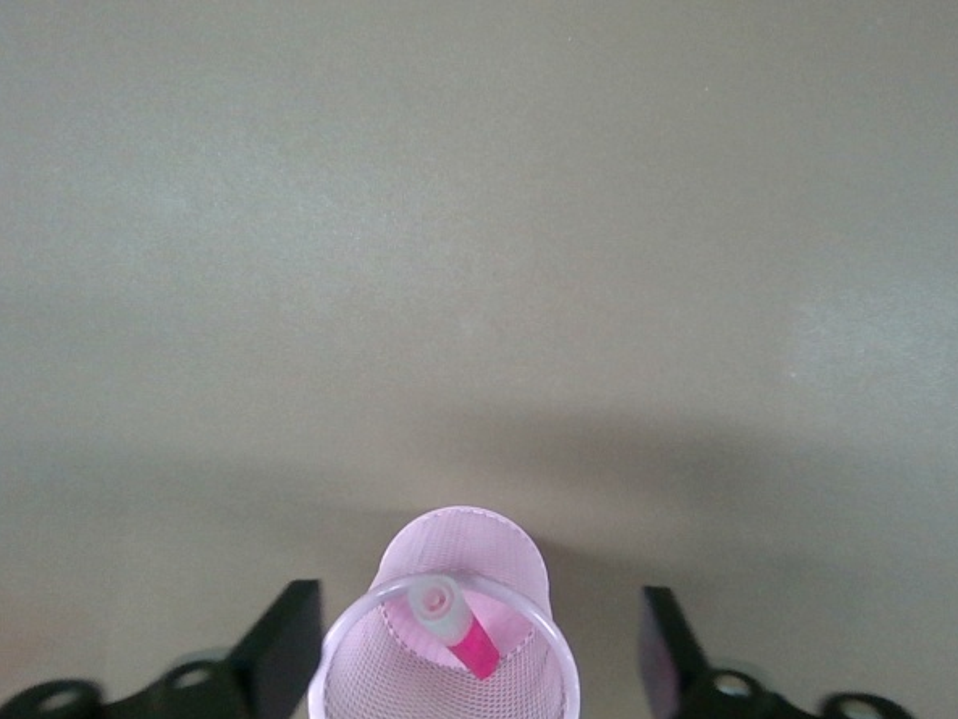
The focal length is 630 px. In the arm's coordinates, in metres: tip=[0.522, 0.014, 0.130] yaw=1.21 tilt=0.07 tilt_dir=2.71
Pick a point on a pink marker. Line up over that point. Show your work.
Pink marker: pixel (438, 605)
Going straight down, the gripper lands at: (488, 576)
Offset right in the image: about -0.016 m
Offset up in the image: about -0.007 m
Image right, in the arm's axes = (cos(yaw), sin(yaw)) = (cos(1.21), sin(1.21)) = (0.353, 0.936)
Image up, in the arm's axes = (-sin(yaw), cos(yaw)) = (-0.936, 0.353)
Move = offset right * image right + offset up * image up = -0.016 * (0.353, 0.936) + (-0.007) * (-0.936, 0.353) = (0.001, -0.017) m
New position = tip + move = (0.522, 0.014) + (0.001, -0.017) = (0.523, -0.003) m
Length of the move = sqrt(0.001^2 + (-0.017)^2) = 0.017 m
Already lined up (within 0.02 m)? 0.017 < 0.02, so yes
